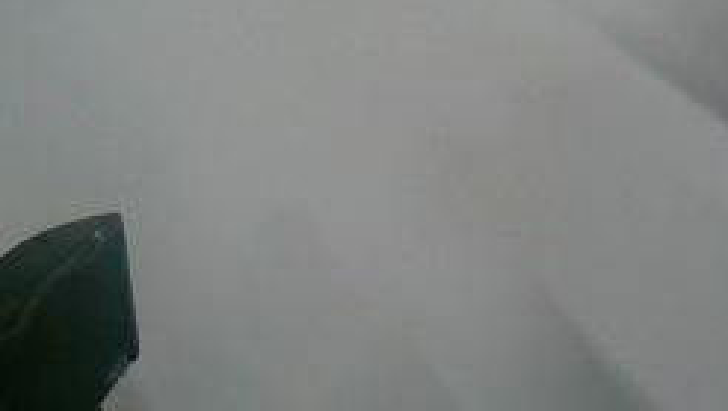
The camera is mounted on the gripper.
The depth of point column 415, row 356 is 13.5 centimeters.
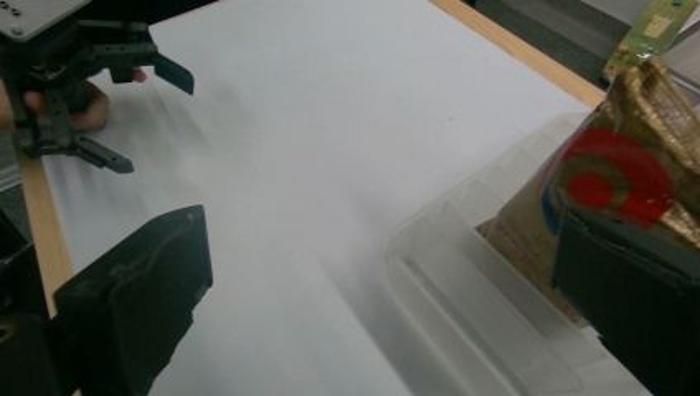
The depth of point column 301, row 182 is 33.8 centimeters.
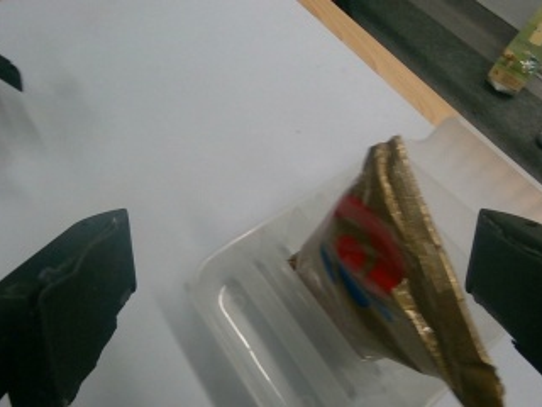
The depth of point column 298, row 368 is 27.4 centimeters.
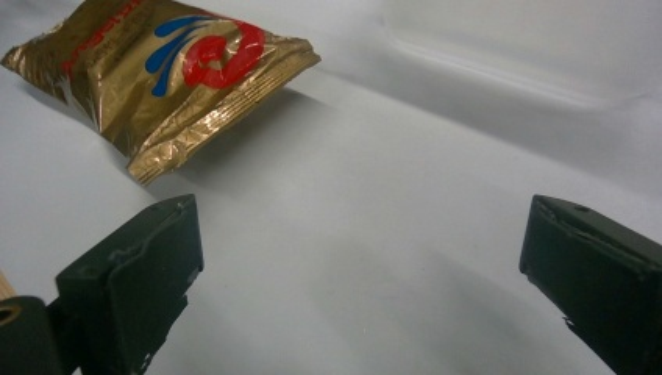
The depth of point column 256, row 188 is 15.7 centimeters.
